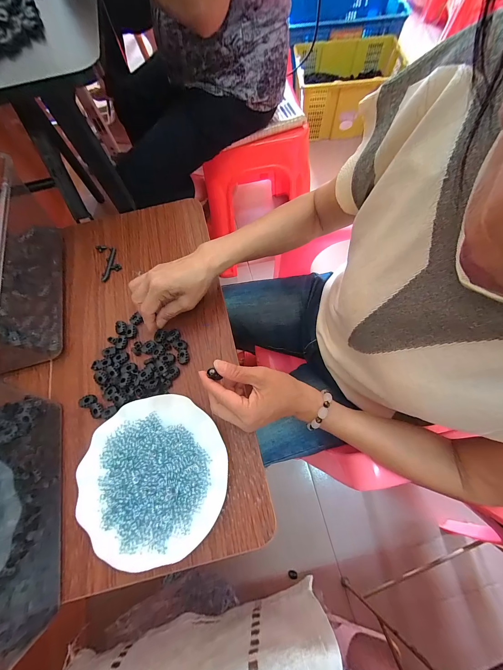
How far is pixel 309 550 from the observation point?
730 mm

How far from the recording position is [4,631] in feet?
0.830

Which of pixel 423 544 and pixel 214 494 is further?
pixel 423 544

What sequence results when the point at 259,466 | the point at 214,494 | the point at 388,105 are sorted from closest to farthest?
the point at 388,105 < the point at 214,494 < the point at 259,466

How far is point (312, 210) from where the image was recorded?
0.400 m

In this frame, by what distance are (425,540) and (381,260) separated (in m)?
0.845

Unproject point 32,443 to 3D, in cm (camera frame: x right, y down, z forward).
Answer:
(-26.7, 13.2, 31.4)

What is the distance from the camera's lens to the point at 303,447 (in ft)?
1.481

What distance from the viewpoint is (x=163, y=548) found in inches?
11.56

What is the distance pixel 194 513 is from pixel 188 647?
0.214 m

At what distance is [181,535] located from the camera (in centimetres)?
29.7

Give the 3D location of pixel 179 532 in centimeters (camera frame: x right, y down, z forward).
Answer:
(-8.3, 22.8, 29.8)

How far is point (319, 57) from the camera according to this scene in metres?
1.134

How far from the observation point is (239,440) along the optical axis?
0.357 meters

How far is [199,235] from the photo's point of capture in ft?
1.633

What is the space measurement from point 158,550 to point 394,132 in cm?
48.6

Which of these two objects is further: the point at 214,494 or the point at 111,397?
the point at 111,397

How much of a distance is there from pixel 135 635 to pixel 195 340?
65.8cm

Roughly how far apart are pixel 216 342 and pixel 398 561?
78.9cm

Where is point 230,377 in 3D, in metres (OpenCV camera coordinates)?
(-0.026, 0.051, 0.314)

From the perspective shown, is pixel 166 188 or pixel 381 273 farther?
pixel 166 188

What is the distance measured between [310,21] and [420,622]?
214.8 centimetres

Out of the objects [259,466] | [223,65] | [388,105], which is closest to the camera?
[388,105]
